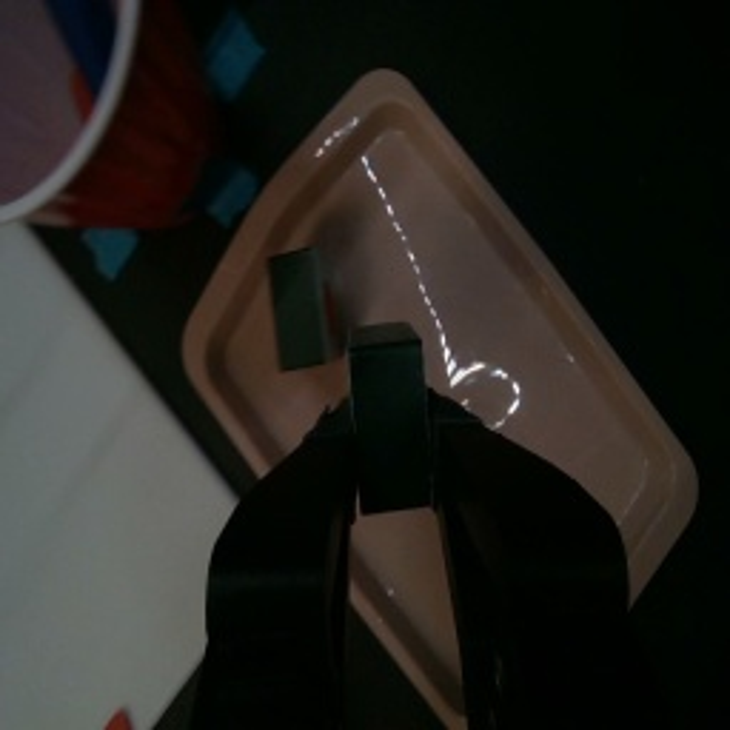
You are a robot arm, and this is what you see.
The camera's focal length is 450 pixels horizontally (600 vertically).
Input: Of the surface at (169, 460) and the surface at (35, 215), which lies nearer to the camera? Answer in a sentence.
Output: The surface at (35, 215) is nearer.
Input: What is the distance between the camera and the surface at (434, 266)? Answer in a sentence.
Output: The depth is 21.6 cm.
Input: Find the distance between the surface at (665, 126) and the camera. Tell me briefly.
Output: Maybe 20.8 cm.
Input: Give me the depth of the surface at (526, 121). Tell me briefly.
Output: Roughly 21.3 cm.
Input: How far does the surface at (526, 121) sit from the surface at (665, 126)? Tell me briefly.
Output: Roughly 6.5 cm in a straight line.
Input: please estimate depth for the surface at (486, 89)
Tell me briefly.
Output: Approximately 21.3 cm.
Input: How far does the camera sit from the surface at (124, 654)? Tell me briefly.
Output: Roughly 22.7 cm from the viewpoint.
